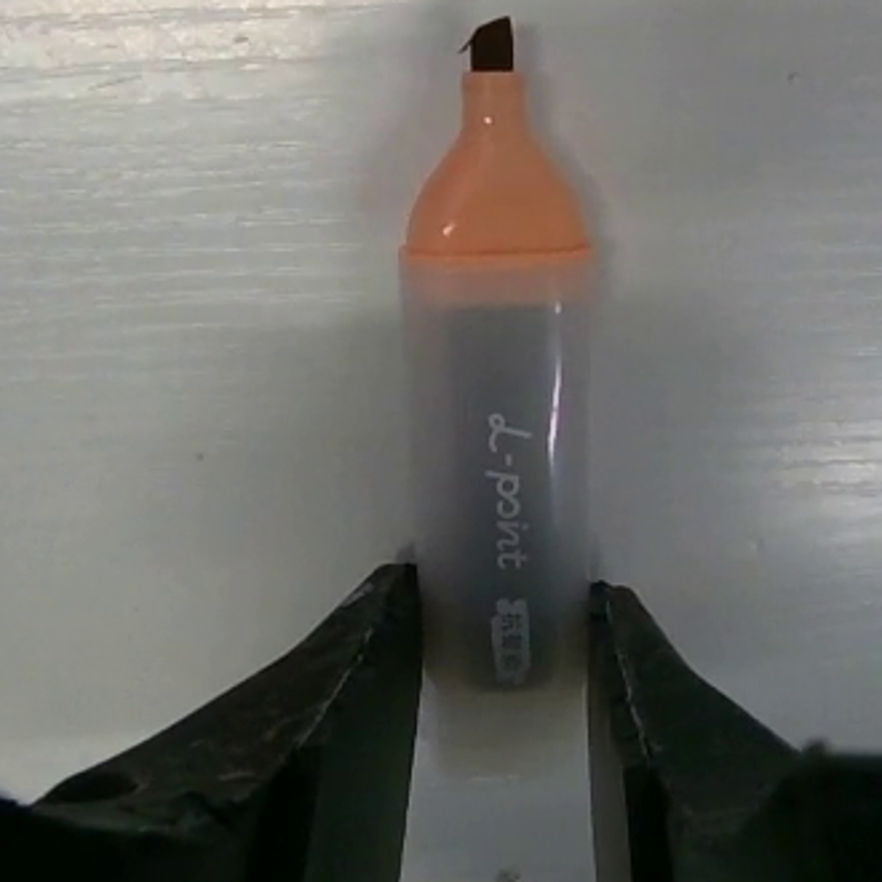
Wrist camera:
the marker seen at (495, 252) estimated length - 85 millimeters
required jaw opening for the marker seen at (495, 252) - 23 millimeters
